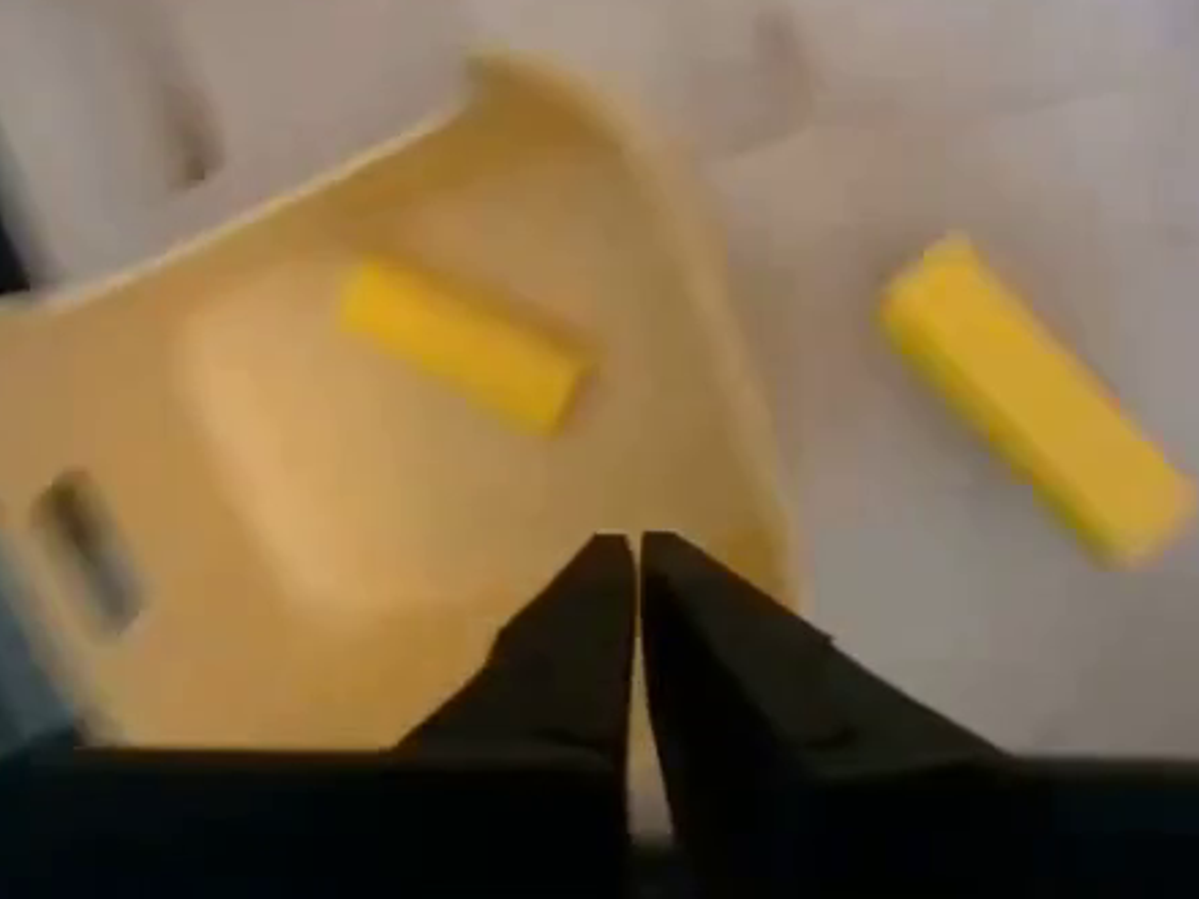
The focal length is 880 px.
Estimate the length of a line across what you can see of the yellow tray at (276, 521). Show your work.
Actual size ≈ 20.8 cm
Edges: (3, 555), (723, 296)
Apparent size = √((723 − 3)² + (555 − 296)²) = 765 px
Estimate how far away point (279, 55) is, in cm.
25.5
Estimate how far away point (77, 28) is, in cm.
27.8
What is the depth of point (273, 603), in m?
0.291
